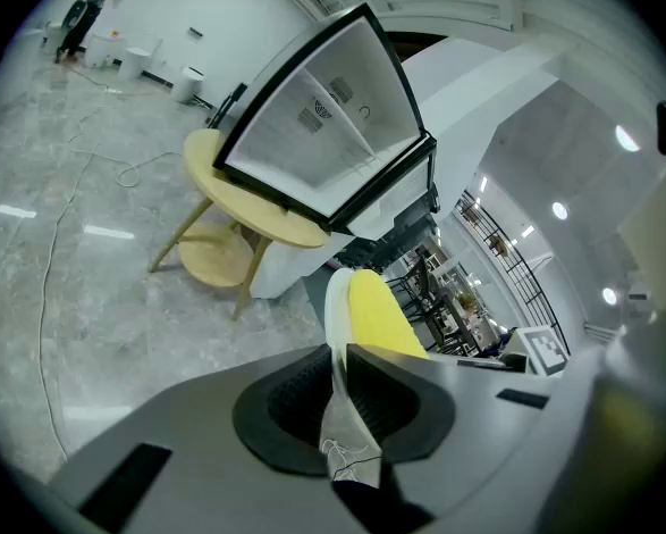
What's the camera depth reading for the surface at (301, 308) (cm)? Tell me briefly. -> Close to 105.3 centimeters.
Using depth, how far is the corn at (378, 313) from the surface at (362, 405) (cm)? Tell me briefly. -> Somewhere around 7.2 centimeters.
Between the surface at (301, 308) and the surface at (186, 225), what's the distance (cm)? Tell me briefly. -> 75.8 centimeters or so.
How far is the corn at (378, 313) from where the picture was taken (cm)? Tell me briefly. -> Approximately 14.0 centimeters.
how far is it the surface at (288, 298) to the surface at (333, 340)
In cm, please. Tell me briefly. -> Looks like 106.8 centimeters.
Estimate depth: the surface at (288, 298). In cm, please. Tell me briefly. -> The depth is 112.8 centimeters.
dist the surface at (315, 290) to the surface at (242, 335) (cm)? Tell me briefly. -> Straight line: 52.2 centimeters.
